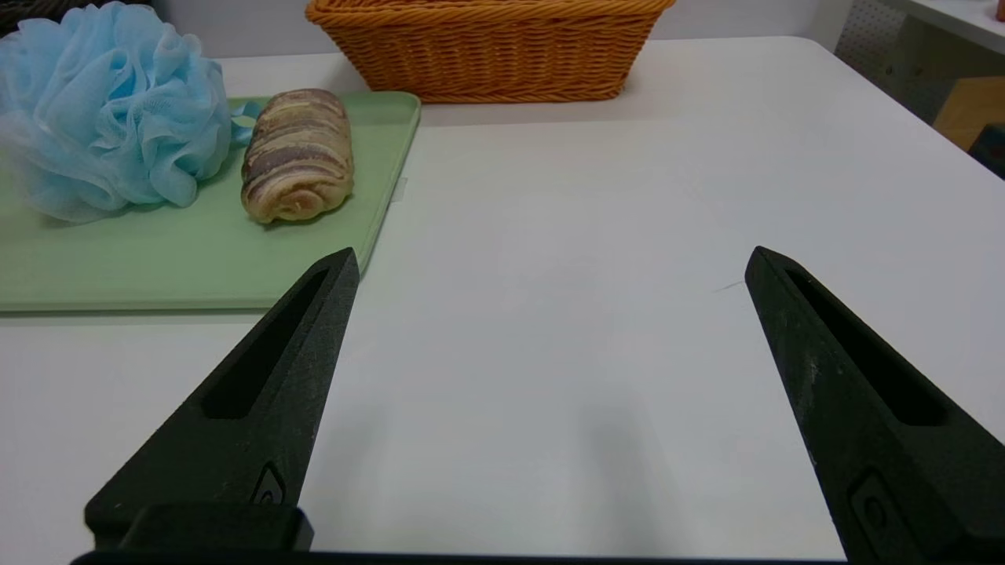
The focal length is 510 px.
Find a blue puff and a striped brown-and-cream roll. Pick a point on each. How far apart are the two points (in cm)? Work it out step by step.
Blue puff: at (113, 99), depth ≈ 29.9 cm
Striped brown-and-cream roll: at (298, 171), depth ≈ 29.7 cm
Difference in the image plane ≈ 12.0 cm
Depth difference = 29.9 − 29.7 = 0.2 cm
Straight-line distance = √(difference in the image plane² + depth difference²) = √(12.0² + 0.2²) = 12.0 cm
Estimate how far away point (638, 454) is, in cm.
19.3
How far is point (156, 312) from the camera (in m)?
0.267
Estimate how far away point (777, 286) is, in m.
0.104
